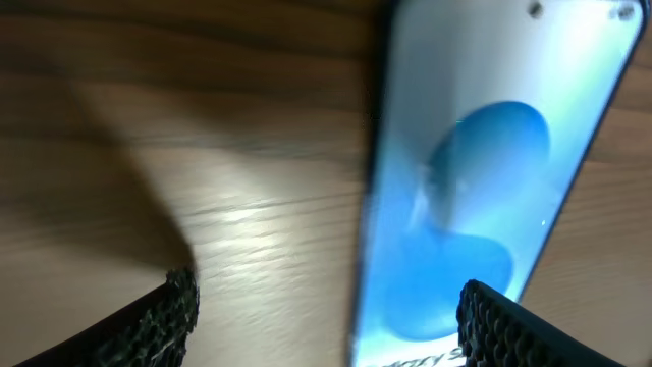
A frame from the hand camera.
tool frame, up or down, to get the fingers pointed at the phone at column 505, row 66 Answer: up
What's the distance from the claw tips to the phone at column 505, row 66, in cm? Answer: ~8.2 cm
